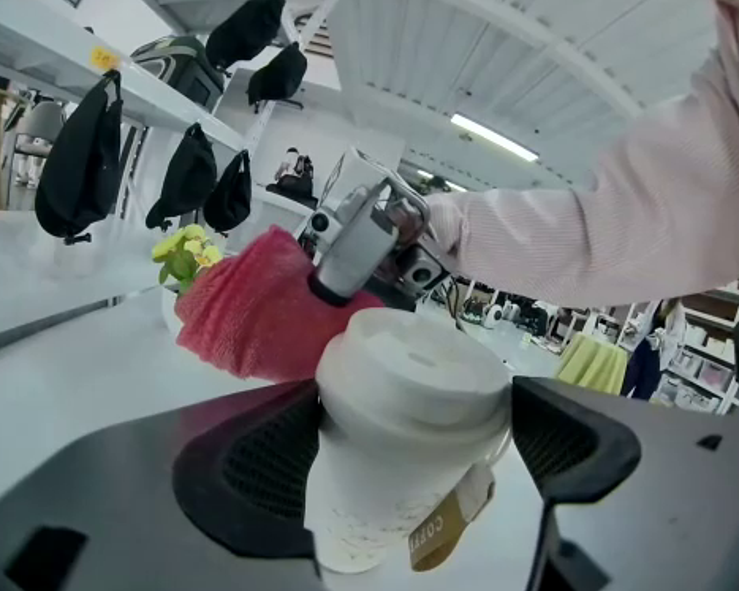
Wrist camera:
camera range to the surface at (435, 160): 441.5 centimeters
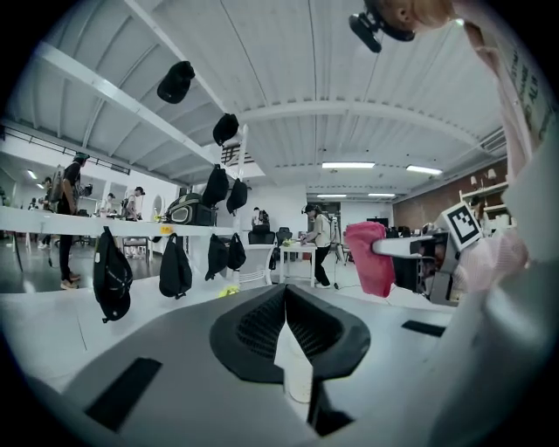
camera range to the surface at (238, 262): 92.8 centimeters
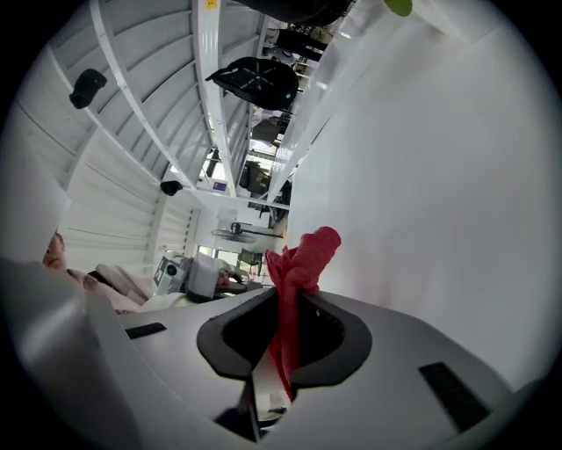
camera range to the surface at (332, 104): 31.5 centimeters
